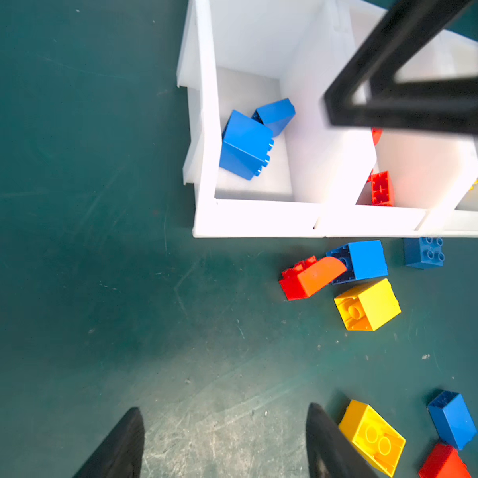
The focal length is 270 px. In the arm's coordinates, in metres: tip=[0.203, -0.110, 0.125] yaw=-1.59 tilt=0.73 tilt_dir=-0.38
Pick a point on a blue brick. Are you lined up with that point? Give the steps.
Blue brick: pixel (449, 412)
Going straight down, the gripper lands at: (175, 359)
Error right in the picture ≈ 0.265 m
Error up in the picture ≈ -0.058 m
Picture right, in the arm's axes = (cos(yaw), sin(yaw)) = (cos(-1.59), sin(-1.59)) = (-0.019, -1.000)
Picture up, in the arm's axes = (-sin(yaw), cos(yaw)) = (1.000, -0.019)
Move = error right × picture right + error up × picture up = 0.265 × (-0.019, -1.000) + (-0.058) × (1.000, -0.019) = (-0.063, -0.264) m
New position = tip + move = (0.203, -0.110) + (-0.063, -0.264) = (0.140, -0.374) m
Length of the move = √((-0.063)² + (-0.264)²) = 0.271 m
Lined up (within 0.02 m)? 0.271 ≥ 0.02, so no
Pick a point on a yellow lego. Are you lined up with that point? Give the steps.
Yellow lego: pixel (367, 306)
Going straight down, the gripper lands at: (175, 359)
Error right in the picture ≈ 0.159 m
Error up in the picture ≈ 0.036 m
Picture right, in the arm's axes = (cos(yaw), sin(yaw)) = (cos(-1.59), sin(-1.59)) = (-0.019, -1.000)
Picture up, in the arm's axes = (-sin(yaw), cos(yaw)) = (1.000, -0.019)
Move = error right × picture right + error up × picture up = 0.159 × (-0.019, -1.000) + 0.036 × (1.000, -0.019) = (0.033, -0.160) m
New position = tip + move = (0.203, -0.110) + (0.033, -0.160) = (0.236, -0.270) m
Length of the move = √(0.033² + (-0.160)²) = 0.163 m
Lined up (within 0.02 m)? 0.163 ≥ 0.02, so no
